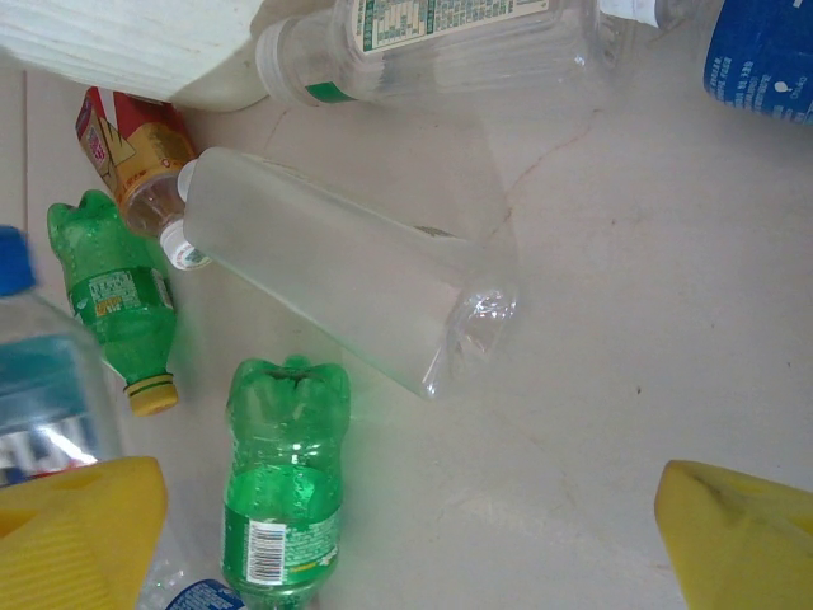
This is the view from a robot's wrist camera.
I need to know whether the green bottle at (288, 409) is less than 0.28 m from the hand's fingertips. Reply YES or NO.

YES

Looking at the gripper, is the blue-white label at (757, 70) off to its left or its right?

Right!

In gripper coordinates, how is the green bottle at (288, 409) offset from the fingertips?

Left: 0.058 m, then down: 0.081 m, then forward: 0.123 m

